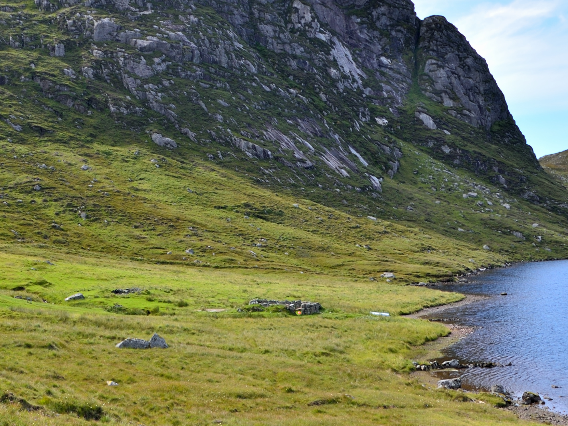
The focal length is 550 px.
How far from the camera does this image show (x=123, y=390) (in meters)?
33.9

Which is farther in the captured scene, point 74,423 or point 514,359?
point 514,359

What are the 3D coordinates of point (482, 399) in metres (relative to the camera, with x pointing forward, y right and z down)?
(47.26, 15.93, 15.46)

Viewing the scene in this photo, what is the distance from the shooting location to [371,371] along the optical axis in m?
50.7

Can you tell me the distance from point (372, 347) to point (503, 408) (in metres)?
17.2

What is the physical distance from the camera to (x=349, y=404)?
39719mm

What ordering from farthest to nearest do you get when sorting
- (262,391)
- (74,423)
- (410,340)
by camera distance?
(410,340) > (262,391) > (74,423)

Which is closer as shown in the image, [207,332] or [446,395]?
[446,395]

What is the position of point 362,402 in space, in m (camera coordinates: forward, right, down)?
(40.36, 5.59, 13.87)

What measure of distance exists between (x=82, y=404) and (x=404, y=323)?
55.7 m

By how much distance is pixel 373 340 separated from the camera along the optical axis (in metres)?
64.1

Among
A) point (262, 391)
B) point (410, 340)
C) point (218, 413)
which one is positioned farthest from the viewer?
point (410, 340)

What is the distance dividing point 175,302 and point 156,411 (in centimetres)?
4196

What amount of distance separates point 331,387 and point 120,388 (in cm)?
1726

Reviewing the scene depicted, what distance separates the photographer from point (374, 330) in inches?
2735

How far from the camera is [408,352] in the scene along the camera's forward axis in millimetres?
62732

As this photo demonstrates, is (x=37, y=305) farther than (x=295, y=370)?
Yes

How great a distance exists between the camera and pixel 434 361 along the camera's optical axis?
196 ft

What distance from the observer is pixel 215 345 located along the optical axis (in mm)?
52277

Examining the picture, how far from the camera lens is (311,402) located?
1526 inches

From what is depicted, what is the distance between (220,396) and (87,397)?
402 inches

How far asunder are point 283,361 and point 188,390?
14.0m

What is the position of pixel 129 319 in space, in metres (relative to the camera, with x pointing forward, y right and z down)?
(57.03, -16.78, 11.70)
